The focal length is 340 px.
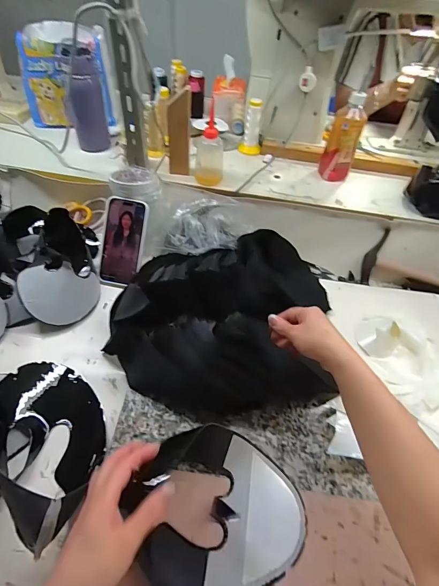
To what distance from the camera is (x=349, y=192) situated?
2.576 ft

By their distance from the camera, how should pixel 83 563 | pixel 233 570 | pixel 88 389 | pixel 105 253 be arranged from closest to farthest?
1. pixel 83 563
2. pixel 233 570
3. pixel 88 389
4. pixel 105 253

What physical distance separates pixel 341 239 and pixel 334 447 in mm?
469

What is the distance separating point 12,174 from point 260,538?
0.858 meters

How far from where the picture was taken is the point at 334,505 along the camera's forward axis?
1.394 feet

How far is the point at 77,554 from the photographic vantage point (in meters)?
0.290

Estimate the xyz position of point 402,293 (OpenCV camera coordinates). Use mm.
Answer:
(379, 1, 694)

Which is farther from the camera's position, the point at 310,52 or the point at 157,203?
the point at 310,52

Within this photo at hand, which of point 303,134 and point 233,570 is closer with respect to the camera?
point 233,570

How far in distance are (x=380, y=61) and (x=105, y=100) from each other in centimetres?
84.0

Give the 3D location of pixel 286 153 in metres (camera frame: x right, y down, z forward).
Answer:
(0.175, -0.363, 0.874)

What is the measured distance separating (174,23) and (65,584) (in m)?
2.621

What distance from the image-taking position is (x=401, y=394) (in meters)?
0.554

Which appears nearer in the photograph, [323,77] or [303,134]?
[323,77]

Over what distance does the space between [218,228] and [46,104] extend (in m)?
0.581

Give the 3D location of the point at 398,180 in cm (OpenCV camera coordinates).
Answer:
(42.4, -26.8, 79.8)

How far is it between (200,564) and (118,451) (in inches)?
6.11

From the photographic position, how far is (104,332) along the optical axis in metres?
0.600

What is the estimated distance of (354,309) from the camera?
65.8 cm

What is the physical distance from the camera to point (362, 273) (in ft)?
2.487

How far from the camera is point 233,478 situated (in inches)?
17.04

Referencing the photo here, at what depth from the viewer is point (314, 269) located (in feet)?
2.550

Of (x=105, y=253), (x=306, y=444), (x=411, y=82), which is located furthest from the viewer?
(x=411, y=82)
